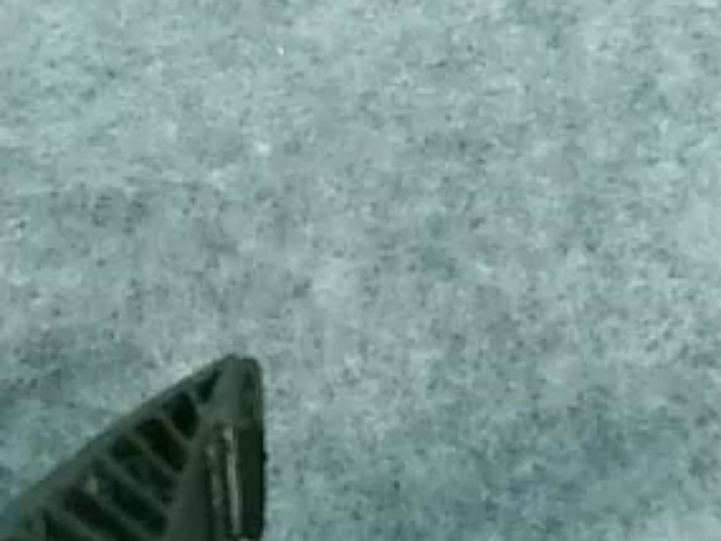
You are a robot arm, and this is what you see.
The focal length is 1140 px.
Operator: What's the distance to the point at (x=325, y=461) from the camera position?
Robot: 158 mm
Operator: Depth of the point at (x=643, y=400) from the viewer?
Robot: 159 mm
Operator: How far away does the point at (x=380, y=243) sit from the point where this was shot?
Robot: 164 mm
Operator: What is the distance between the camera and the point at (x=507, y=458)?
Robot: 158 mm
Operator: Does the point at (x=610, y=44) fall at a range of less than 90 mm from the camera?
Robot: nope
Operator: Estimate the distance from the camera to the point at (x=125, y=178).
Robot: 168 mm
